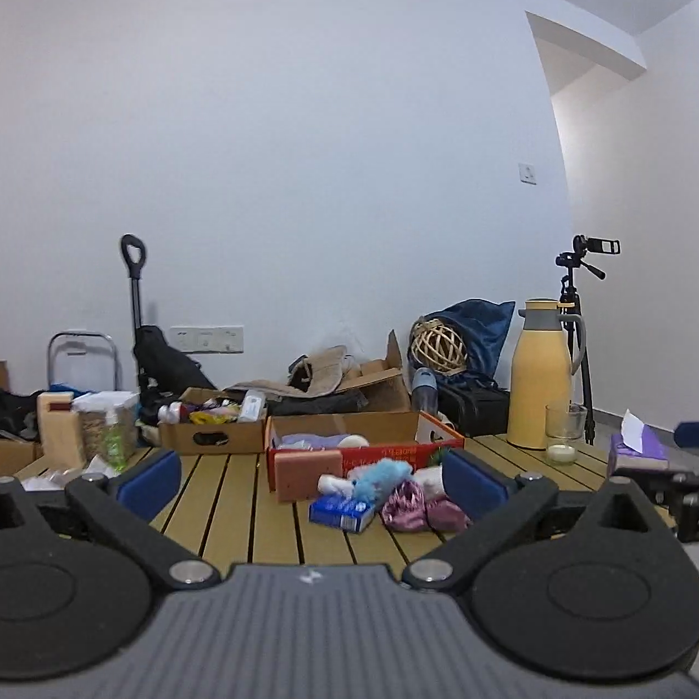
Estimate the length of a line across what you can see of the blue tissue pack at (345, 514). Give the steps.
Physical size ≈ 8.0 cm
Opposite edges: (309, 504), (370, 521)
Apparent size = √((370 - 309)² + (521 - 504)²) = 63 px
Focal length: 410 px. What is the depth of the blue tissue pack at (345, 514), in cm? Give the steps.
Depth = focal length · physical size / apparent size = 410 · 8.0 / 63 = 52.1 cm
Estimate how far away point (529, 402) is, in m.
0.743
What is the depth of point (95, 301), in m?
1.302
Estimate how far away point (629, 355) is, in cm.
195.8
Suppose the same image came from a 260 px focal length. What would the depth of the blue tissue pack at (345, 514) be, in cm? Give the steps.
Depth = focal length · physical size / apparent size = 260 · 8.0 / 63 = 33.0 cm
